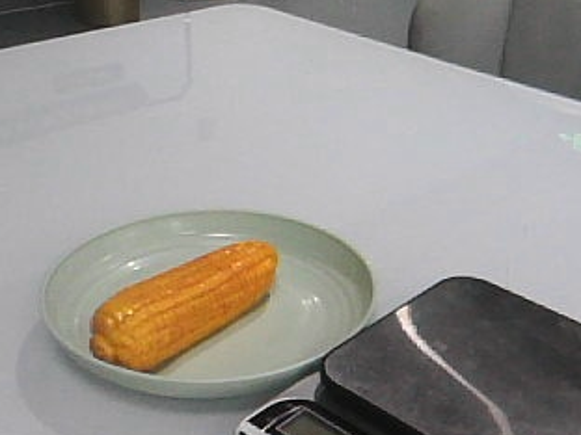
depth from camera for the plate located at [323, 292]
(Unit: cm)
Depth: 59.0 centimetres.
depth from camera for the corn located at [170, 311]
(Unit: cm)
Depth: 50.5 centimetres.
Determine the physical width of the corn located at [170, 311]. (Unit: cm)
4.4 centimetres, roughly.
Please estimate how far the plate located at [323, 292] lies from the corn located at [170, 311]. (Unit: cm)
Approximately 11.6 centimetres.
